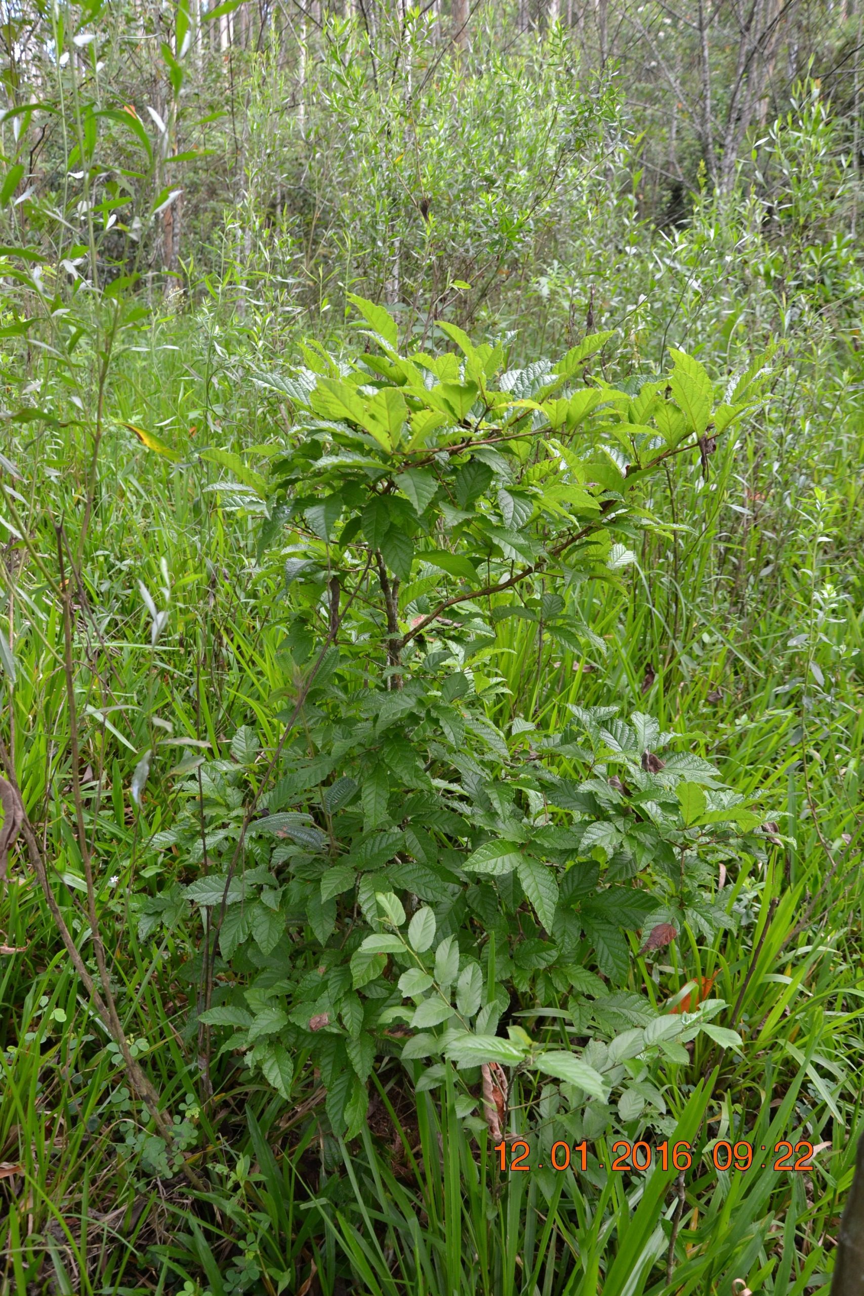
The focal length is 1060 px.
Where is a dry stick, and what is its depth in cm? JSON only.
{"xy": [87, 862], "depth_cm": 151.5}
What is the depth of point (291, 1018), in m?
1.612
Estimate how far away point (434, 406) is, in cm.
147.8
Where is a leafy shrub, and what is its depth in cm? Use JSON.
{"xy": [412, 752], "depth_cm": 167.1}
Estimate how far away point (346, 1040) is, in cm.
165.8
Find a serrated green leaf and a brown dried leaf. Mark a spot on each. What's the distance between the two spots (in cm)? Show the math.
Serrated green leaf: at (692, 389), depth ≈ 158.8 cm
Brown dried leaf: at (495, 1099), depth ≈ 158.9 cm
Offset across the image ≈ 110.5 cm
Depth offset = 158.9 − 158.8 = 0.1 cm
Distance = √(offset across the image² + depth offset²) = √(110.5² + 0.1²) = 110.5 cm
